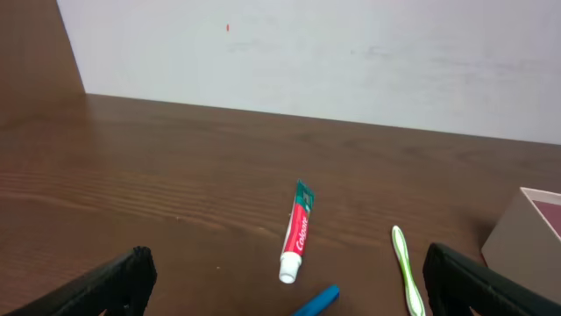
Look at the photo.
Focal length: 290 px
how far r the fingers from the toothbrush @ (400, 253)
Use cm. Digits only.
25.5
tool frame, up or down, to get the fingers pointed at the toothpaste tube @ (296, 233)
down
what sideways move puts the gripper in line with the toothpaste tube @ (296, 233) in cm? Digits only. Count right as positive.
+1.5
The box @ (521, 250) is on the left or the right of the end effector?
right
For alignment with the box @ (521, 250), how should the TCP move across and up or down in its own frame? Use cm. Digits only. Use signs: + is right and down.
(+21.2, +11.1)
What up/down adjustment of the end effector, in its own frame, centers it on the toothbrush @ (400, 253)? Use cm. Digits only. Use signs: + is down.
+15.3
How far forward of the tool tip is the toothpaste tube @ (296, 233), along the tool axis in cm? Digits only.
16.7
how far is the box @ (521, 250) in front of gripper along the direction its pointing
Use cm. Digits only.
11.9
